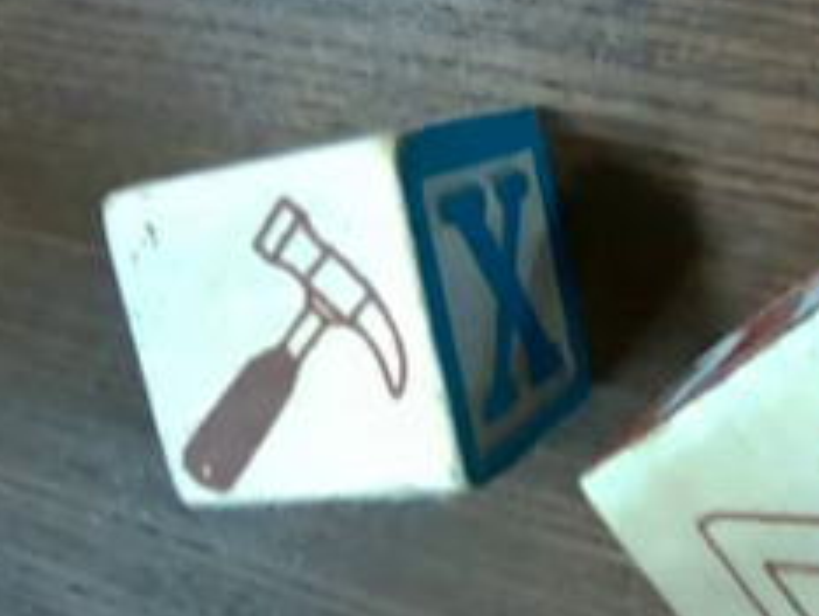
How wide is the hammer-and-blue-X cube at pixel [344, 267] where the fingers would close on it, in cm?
2.8 cm.
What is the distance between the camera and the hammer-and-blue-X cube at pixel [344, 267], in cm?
8.8 cm.
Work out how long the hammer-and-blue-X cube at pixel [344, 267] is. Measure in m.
0.039 m.
